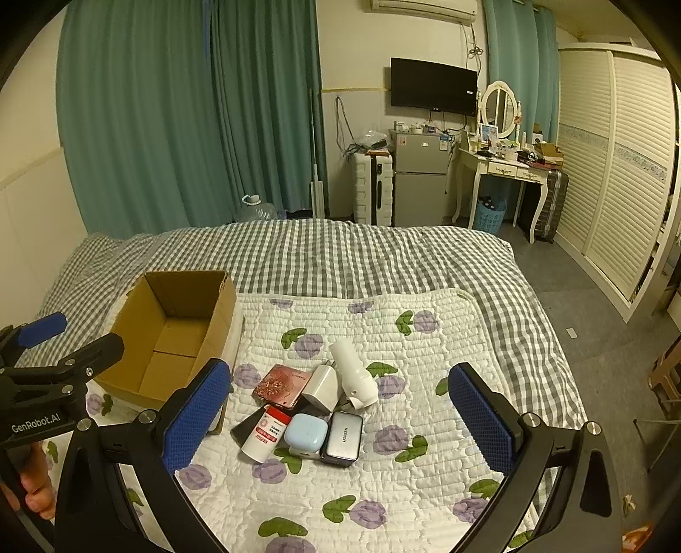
Can you tell how far the spot at pixel column 306, row 379 is from the camera (millimetres)? Answer: Close to 349 mm.
How far off is the spot at pixel column 293, row 206 from whoever took this picture (millimetres)? Answer: Maybe 2311 mm.
From where the camera sits, does the spot at pixel column 411, row 294 lie nearer than the spot at pixel column 342, row 441? (yes/no) Answer: No.
Tell me which of the spot at pixel column 133, row 183 and the spot at pixel column 269, row 135 is more distant from the lens. Answer: The spot at pixel column 269, row 135 is further.
What distance is the spot at pixel column 361, row 200 from the camera at (millimetres)? Answer: Maybe 1818 mm.
Give the 3D distance separating the spot at pixel column 361, row 200 and the spot at pixel column 269, row 135. (in millimetres) Answer: Around 1011 mm.
